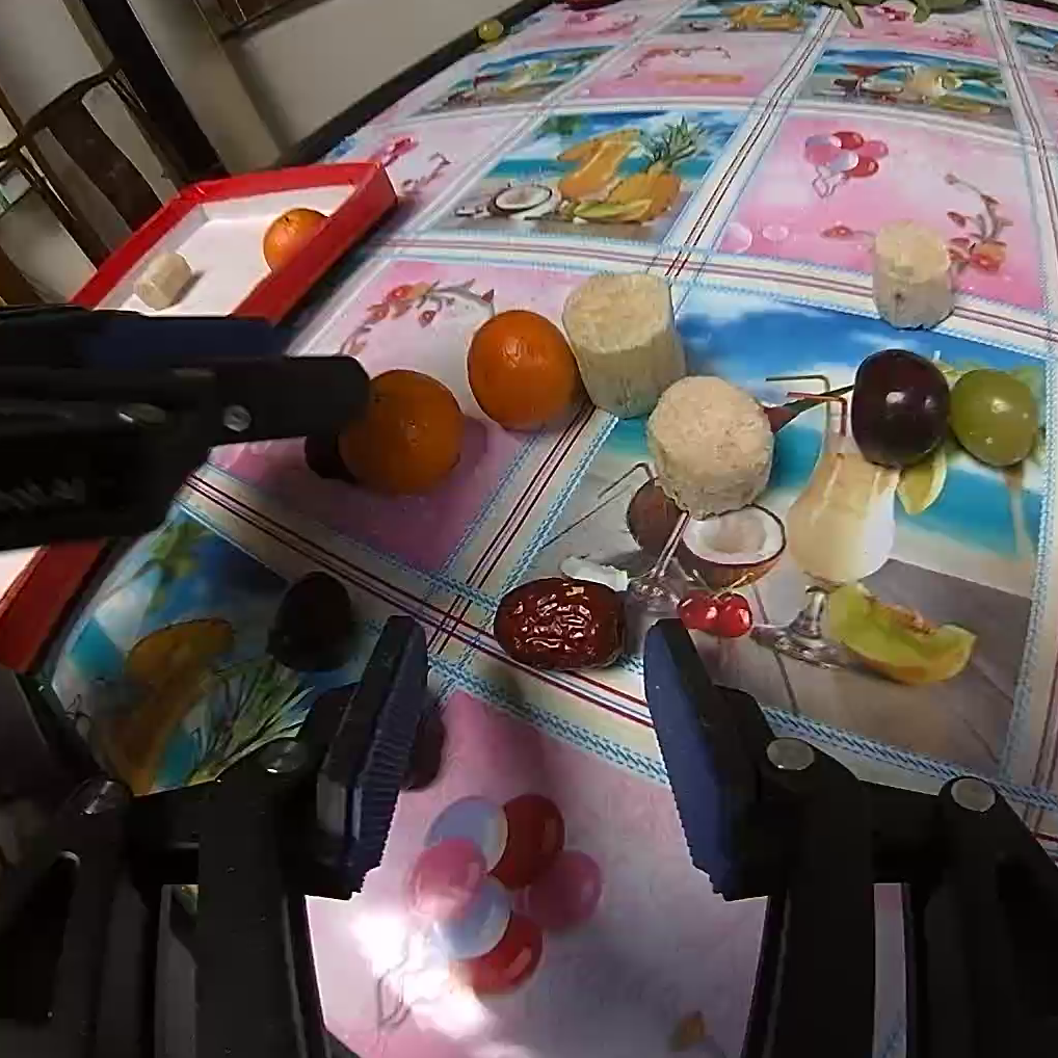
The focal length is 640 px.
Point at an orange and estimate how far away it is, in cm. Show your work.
Location: (401, 446)
Edge pixels: (373, 490), (438, 380)
Size in pixels = sqrt((438 - 373)**2 + (490 - 380)**2) = 128 px
Real size ~ 3.6 cm
Distance from the camera = focal length * real size / size in pixels = 640 * 3.6 / 128 = 18.0 cm
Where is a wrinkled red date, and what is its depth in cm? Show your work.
Location: (552, 625)
Edge pixels: (494, 624), (624, 624)
Size in pixels = 624 - 494 = 130 px
Real size ~ 2.9 cm
Distance from the camera = focal length * real size / size in pixels = 640 * 2.9 / 130 = 14.3 cm
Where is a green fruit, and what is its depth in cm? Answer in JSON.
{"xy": [996, 414], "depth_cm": 12.8}
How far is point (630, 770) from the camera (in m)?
0.12
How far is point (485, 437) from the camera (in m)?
0.20
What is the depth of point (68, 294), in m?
1.63
